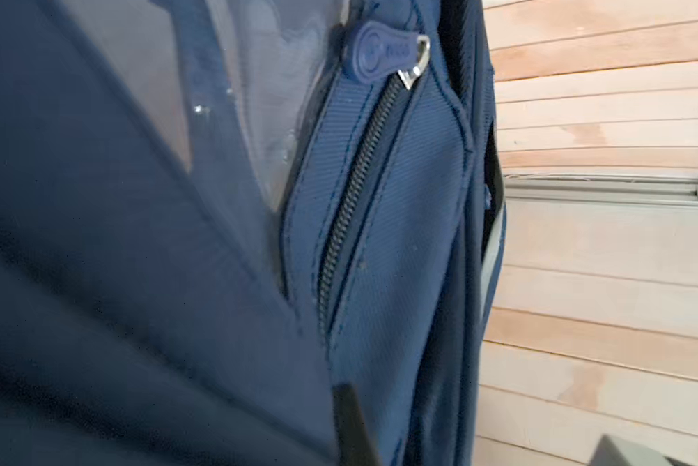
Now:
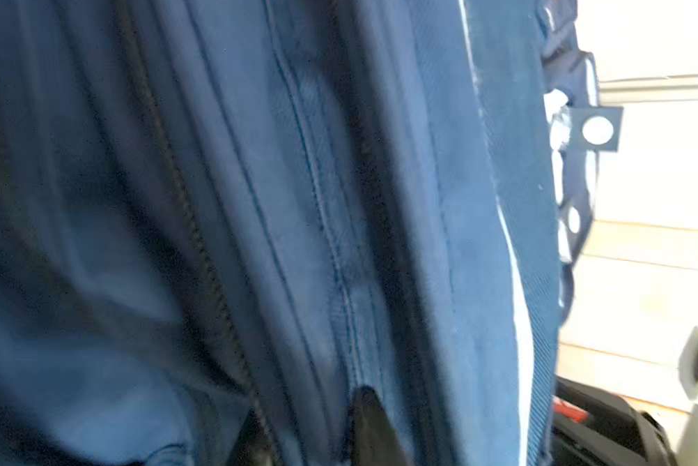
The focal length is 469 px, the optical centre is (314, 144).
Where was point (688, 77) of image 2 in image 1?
[606, 182]
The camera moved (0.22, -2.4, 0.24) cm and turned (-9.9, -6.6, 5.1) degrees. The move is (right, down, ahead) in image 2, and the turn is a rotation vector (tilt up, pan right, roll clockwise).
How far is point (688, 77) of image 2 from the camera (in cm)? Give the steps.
In image 1: (606, 182)
Lens distortion: small
Without the rotation = (606, 182) rotated by (9.9, 6.6, -5.1) degrees = (688, 69)
Shift in y = 69 - 77 = -8 px, too small to triangulate
Depth by eye ~ 74.7 cm
